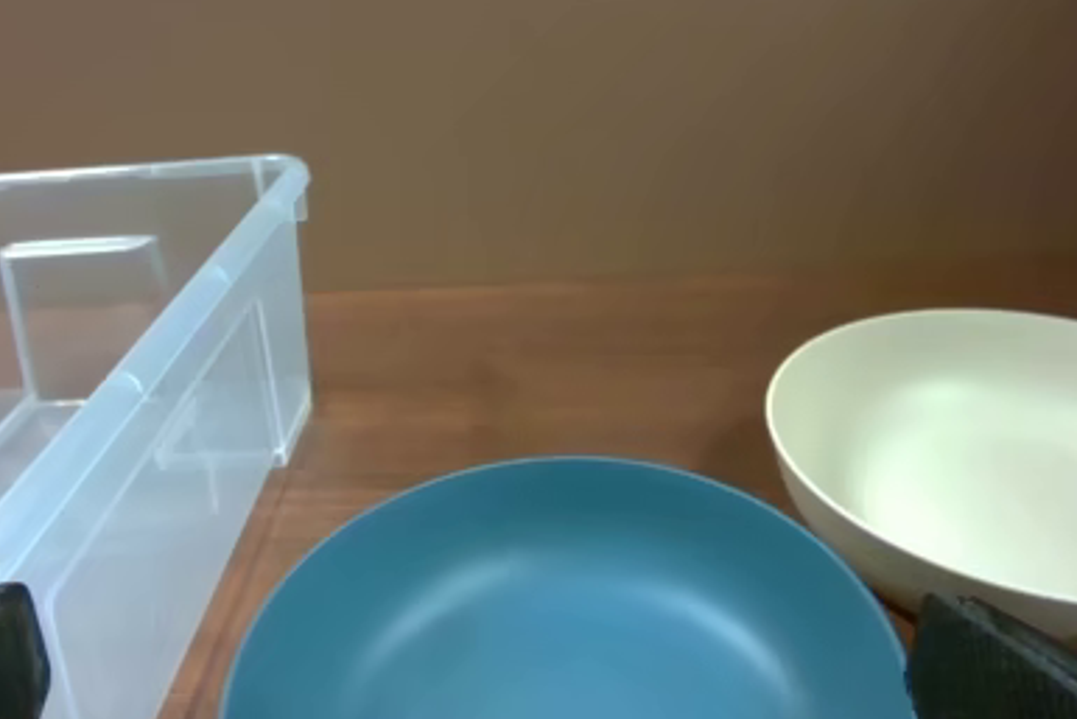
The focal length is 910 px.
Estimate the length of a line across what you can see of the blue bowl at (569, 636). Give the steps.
True span ≈ 20.1 cm
Edge pixels: (250, 632), (893, 632)
Span in pixels = 893 - 250 = 643 px
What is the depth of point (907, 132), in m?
0.579
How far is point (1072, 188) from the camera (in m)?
0.590
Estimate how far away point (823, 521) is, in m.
0.334
